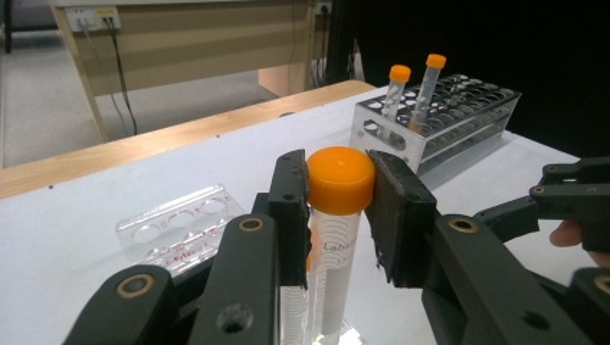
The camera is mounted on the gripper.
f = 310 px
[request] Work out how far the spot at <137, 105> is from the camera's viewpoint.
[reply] Estimated at 205.0cm.
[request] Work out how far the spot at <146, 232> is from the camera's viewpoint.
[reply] Estimated at 20.6cm.
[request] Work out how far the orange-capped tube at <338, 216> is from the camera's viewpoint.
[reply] Estimated at 9.9cm.
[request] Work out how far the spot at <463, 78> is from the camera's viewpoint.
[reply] Estimated at 48.8cm.
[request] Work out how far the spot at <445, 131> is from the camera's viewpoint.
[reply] Estimated at 34.6cm.
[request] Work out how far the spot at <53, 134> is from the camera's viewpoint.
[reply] Estimated at 171.4cm.
